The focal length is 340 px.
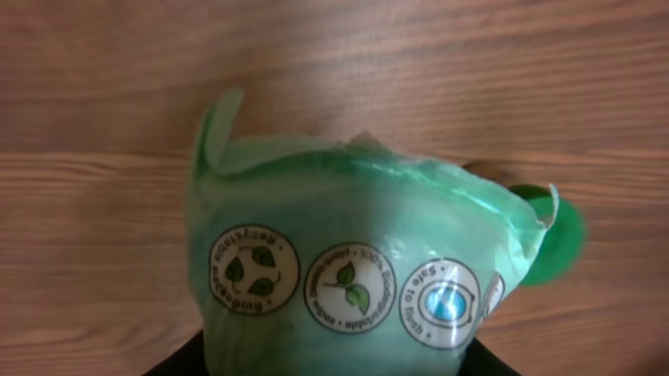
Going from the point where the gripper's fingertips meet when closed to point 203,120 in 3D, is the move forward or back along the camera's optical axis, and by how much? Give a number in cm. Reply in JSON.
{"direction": "forward", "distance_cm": 16.1}

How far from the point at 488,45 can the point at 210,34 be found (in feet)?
0.677

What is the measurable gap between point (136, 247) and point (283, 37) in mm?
210

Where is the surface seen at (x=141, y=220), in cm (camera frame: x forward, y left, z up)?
(27.8, 16.0, -2.6)

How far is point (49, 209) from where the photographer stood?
0.876 feet

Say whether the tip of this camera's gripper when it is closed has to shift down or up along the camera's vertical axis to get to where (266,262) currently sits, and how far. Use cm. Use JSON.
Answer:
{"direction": "up", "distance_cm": 2.1}

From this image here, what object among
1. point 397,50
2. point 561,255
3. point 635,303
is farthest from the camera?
point 635,303

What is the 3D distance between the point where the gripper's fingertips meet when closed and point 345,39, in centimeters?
20.9

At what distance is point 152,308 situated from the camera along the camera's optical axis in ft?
1.000

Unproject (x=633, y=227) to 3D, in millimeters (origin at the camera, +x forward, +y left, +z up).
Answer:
(325, -288, -37)

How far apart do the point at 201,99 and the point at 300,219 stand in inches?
8.88

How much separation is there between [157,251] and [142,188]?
0.056 metres

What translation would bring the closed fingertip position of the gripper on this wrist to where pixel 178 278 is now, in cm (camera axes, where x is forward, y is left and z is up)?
(20.2, 13.8, -4.5)

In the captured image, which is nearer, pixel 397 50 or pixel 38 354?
pixel 397 50

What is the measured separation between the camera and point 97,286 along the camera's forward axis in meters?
0.293

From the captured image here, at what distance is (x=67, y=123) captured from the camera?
0.815 feet

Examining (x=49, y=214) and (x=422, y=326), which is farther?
(x=49, y=214)

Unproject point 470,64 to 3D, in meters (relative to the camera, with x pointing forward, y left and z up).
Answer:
(0.261, -0.104, 0.097)

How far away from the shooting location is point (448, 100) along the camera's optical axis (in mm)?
269

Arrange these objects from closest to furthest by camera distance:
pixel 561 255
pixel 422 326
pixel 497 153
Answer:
pixel 422 326 < pixel 561 255 < pixel 497 153

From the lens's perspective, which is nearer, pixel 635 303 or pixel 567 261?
pixel 567 261

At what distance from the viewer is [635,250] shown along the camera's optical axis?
33.4cm

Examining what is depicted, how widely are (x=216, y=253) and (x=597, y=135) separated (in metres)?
0.342

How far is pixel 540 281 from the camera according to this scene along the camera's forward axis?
0.744 feet

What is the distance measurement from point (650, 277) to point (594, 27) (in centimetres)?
26.4

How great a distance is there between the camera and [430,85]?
0.865ft

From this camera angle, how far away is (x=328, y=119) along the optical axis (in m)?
0.265
